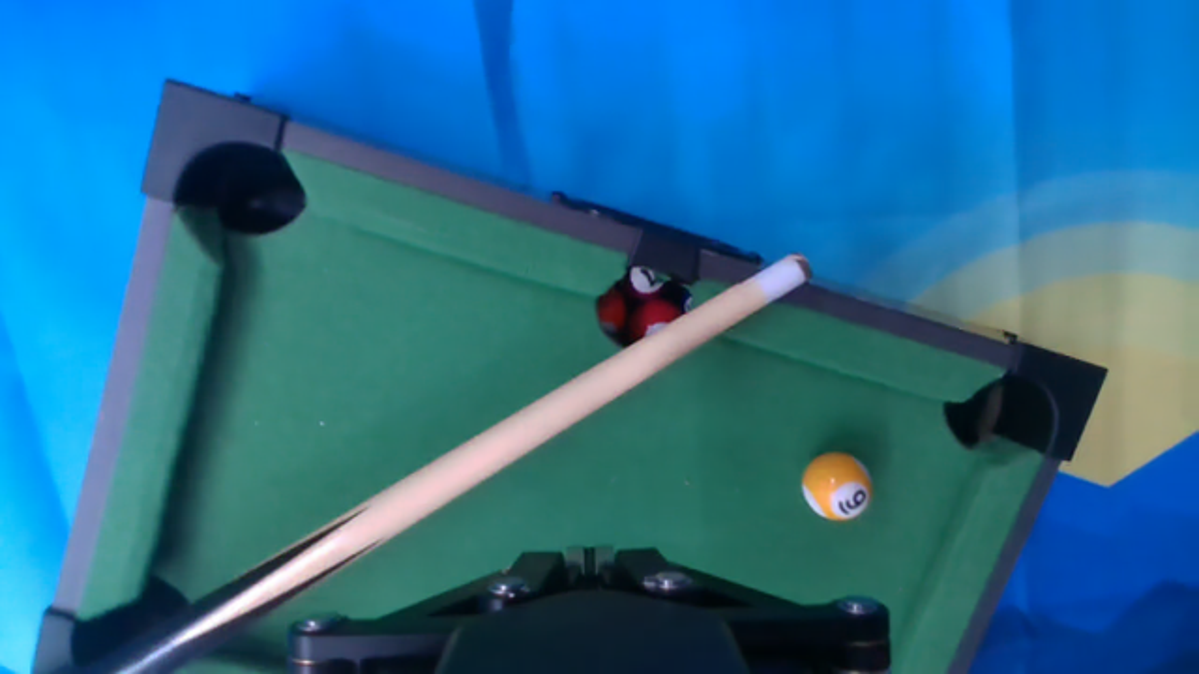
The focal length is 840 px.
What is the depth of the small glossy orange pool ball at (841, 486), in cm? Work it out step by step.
Real size ≈ 2.5 cm
Edges: (802, 486), (872, 486)
Size in pixels = 872 − 802 = 70 px
Distance from the camera = focal length × real size / size in pixels = 840 × 2.5 / 70 = 30.0 cm
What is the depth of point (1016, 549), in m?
0.336
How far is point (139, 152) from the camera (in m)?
0.341
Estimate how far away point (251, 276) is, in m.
0.303
